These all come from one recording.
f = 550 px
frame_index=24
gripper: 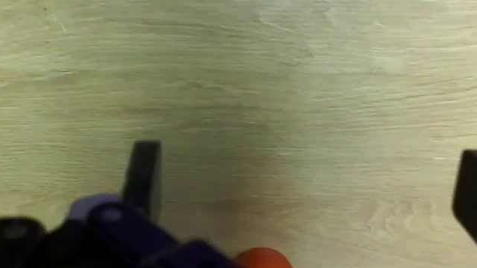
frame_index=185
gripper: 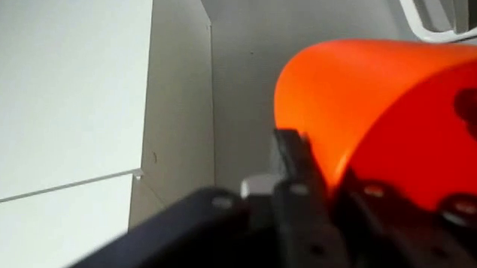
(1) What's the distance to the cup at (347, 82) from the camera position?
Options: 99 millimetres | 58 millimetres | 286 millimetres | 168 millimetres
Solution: 168 millimetres
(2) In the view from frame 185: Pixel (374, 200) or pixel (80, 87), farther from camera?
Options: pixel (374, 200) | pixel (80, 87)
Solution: pixel (80, 87)
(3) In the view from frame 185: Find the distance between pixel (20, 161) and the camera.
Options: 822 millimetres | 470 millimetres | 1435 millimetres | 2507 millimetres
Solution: 822 millimetres
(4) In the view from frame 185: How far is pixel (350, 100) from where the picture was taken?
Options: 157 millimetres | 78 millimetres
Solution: 157 millimetres
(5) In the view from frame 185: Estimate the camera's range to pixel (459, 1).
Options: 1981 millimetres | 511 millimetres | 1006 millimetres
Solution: 1006 millimetres
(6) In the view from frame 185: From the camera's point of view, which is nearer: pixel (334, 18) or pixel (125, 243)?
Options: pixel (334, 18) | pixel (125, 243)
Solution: pixel (125, 243)
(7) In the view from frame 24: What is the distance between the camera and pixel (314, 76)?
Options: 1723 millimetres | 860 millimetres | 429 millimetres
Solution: 429 millimetres
